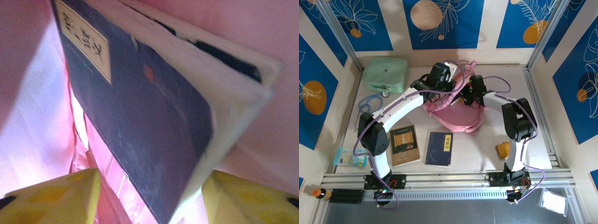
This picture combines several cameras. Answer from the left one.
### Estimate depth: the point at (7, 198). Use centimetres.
6.4 cm

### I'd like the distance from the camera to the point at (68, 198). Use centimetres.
6.3 cm

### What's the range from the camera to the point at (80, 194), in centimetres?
7.0 cm

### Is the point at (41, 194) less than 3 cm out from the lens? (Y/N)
N

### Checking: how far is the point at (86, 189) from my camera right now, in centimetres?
7.7 cm

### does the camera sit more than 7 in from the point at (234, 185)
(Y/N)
N

